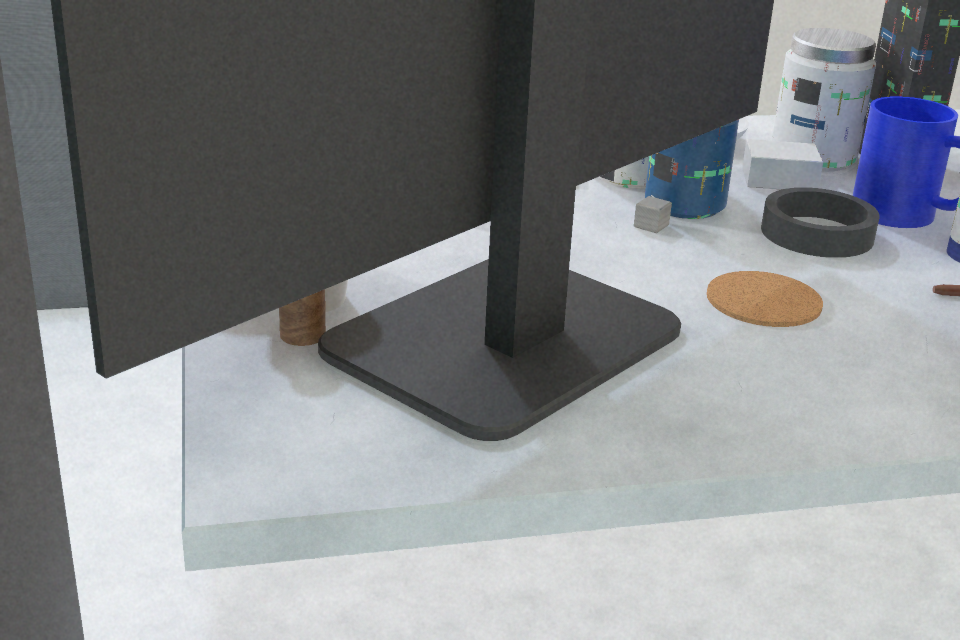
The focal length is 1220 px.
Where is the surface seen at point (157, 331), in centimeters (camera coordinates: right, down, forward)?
(-16.0, 0.6, 60.4)

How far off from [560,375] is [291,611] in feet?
3.12

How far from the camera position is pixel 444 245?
984 mm

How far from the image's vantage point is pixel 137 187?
0.57m

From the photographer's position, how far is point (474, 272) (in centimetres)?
91.9

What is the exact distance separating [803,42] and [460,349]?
52.7cm

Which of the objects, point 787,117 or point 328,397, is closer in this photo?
point 328,397

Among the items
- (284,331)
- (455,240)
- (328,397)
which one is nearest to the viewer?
(328,397)

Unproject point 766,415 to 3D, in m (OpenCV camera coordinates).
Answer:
(0.182, 0.061, 0.774)

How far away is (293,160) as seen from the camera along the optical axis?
634 millimetres

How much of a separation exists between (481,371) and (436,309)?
0.09 metres

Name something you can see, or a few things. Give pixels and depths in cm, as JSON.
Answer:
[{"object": "jar", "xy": [826, 93], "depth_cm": 113.1}, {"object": "coaster", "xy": [764, 298], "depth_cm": 91.4}]

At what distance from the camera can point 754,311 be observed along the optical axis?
2.932 ft

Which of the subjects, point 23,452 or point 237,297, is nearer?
point 237,297

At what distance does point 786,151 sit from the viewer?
1130 mm

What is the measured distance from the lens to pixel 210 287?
62.0 centimetres

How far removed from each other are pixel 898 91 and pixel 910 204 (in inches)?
5.65

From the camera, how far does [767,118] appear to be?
1.31 meters
